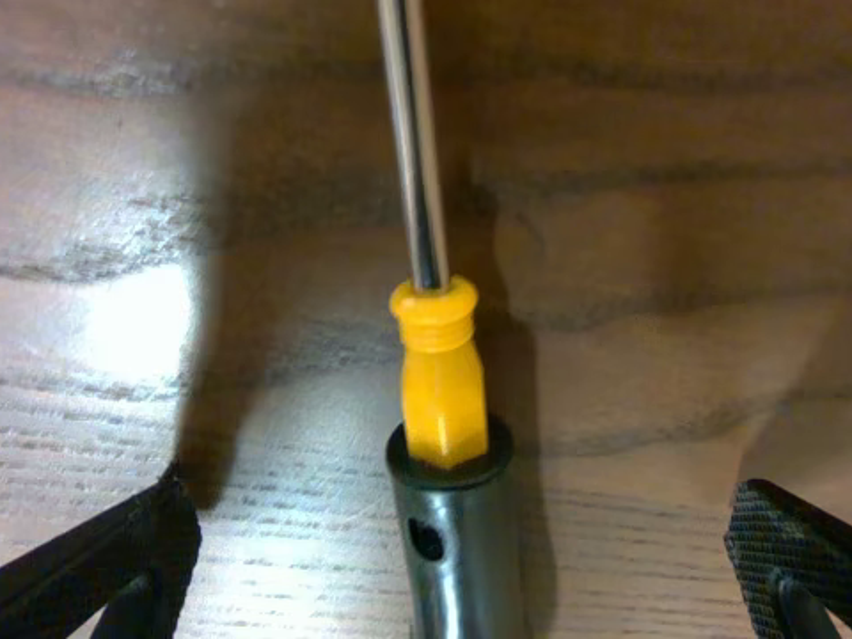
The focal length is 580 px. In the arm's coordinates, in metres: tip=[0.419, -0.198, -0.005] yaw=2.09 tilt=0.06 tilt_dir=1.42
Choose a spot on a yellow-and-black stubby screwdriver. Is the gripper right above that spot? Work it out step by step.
Yellow-and-black stubby screwdriver: pixel (449, 453)
Going straight down, the gripper lands at: (456, 528)
Offset right in the picture ≈ -0.001 m
Offset up in the picture ≈ 0.022 m
Picture right, in the arm's axes = (cos(yaw), sin(yaw)) = (cos(2.09), sin(2.09)) = (-0.496, 0.868)
Picture up, in the arm's axes = (-sin(yaw), cos(yaw)) = (-0.868, -0.496)
Move = offset right × picture right + offset up × picture up = -0.001 × (-0.496, 0.868) + 0.022 × (-0.868, -0.496) = (-0.019, -0.012) m
New position = tip + move = (0.419, -0.198) + (-0.019, -0.012) = (0.400, -0.210) m
Distance to move = √((-0.019)² + (-0.012)²) = 0.022 m
Lined up (within 0.02 m)? 0.022 ≥ 0.02, so no
